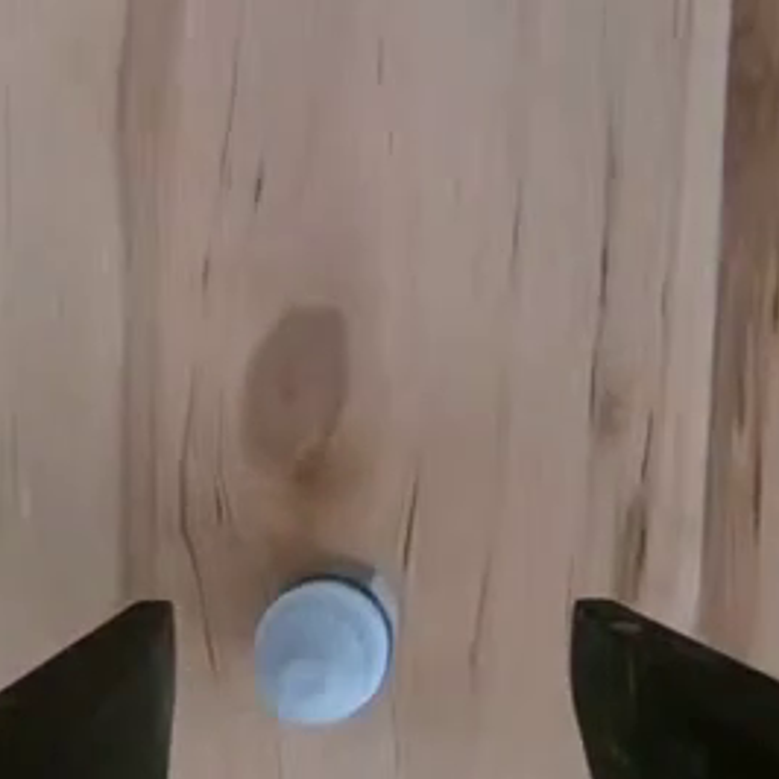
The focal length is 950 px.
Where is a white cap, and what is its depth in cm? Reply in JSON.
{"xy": [326, 628], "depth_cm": 12.4}
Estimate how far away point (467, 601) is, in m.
0.15
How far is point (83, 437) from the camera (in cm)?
16.3
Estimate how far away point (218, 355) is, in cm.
16.0
